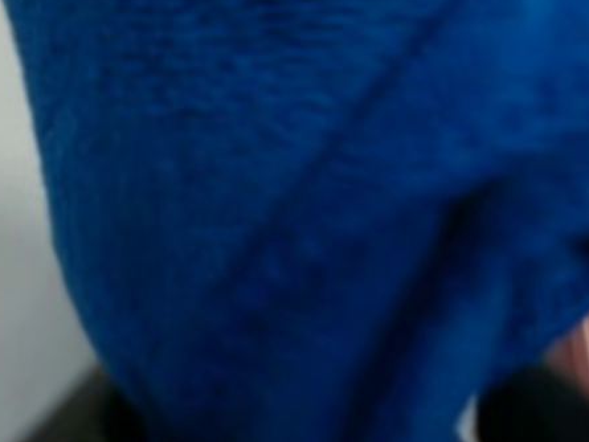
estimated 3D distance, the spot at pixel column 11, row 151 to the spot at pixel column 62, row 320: 5 cm.
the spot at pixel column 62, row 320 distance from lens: 20 cm.
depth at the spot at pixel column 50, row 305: 20 cm.
